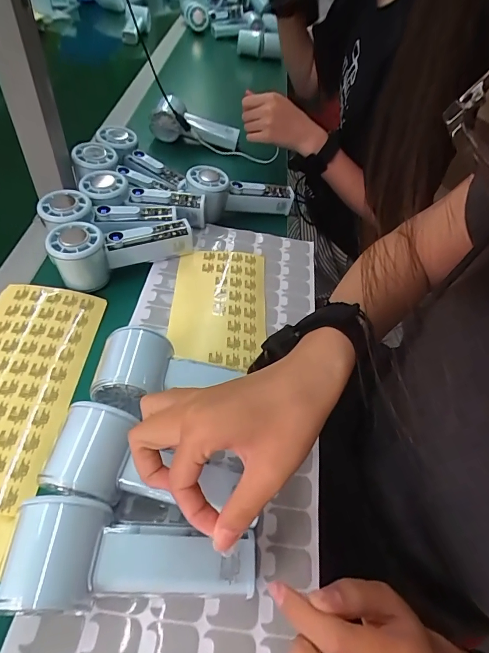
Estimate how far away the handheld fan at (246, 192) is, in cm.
54.5
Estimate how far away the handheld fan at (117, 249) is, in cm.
43.4
